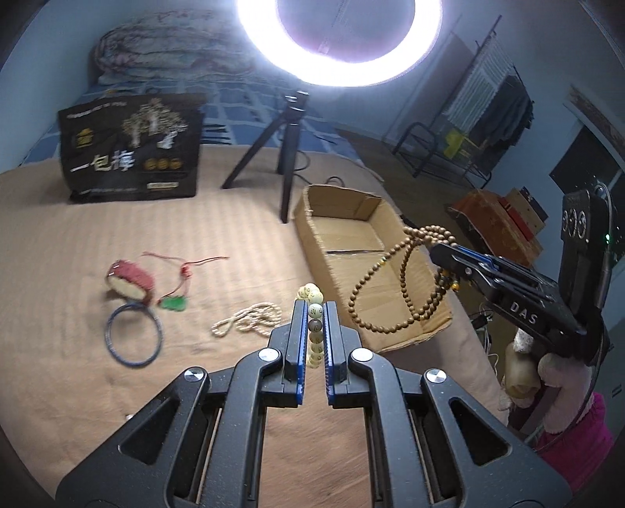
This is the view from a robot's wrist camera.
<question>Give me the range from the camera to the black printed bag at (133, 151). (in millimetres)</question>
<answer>251 mm</answer>
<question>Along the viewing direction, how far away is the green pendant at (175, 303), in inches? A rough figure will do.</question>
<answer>9 in</answer>
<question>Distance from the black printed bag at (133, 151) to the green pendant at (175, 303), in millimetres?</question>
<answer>224 mm</answer>
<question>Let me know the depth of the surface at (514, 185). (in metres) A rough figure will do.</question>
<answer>2.03 m</answer>
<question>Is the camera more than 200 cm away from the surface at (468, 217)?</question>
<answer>no</answer>
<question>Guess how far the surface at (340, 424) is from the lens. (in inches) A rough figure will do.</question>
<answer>8 in</answer>
